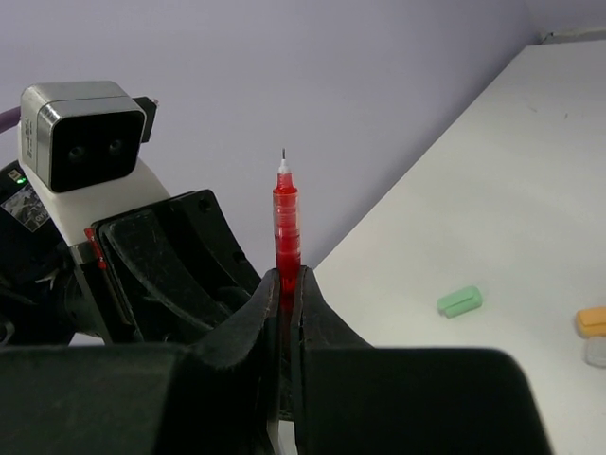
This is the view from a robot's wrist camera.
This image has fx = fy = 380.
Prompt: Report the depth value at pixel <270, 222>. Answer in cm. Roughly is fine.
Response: about 65 cm

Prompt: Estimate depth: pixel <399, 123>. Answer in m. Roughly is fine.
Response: about 0.65 m

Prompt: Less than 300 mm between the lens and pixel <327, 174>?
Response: no

